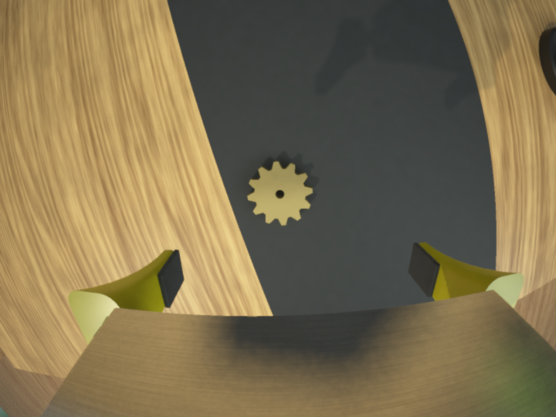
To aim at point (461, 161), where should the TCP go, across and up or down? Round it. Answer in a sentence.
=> Centering the claw on point (461, 161) means moving it 6 in to the right and 1 in up.
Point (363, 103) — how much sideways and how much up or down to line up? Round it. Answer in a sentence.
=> The end effector points straight at point (363, 103) after shifting 2 in to the right and 3 in up.
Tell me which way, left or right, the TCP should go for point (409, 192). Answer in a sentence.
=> Point (409, 192) lies to the gripper's right.
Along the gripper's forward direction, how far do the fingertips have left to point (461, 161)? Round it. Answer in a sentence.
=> To be level with point (461, 161), the gripper must still advance 4 in.
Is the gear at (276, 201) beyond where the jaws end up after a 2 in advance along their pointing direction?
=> Yes
